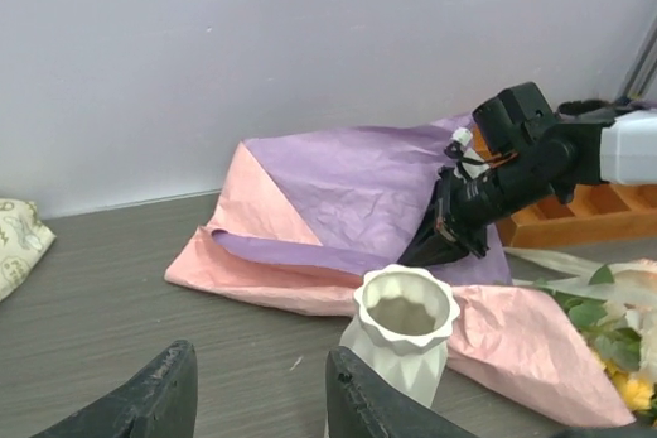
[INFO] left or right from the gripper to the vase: right
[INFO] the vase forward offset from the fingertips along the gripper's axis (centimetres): 11.2
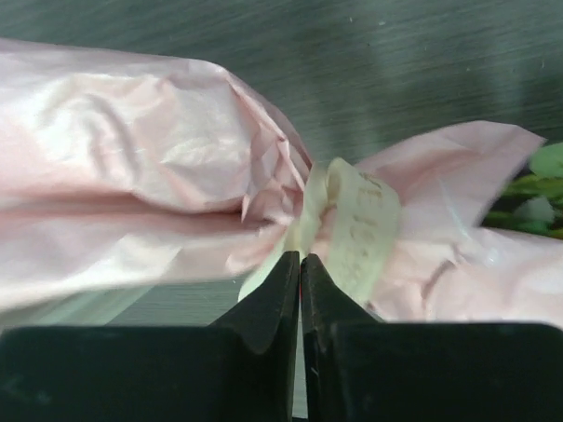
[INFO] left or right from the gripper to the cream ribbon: right
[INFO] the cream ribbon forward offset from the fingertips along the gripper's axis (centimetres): 2.5
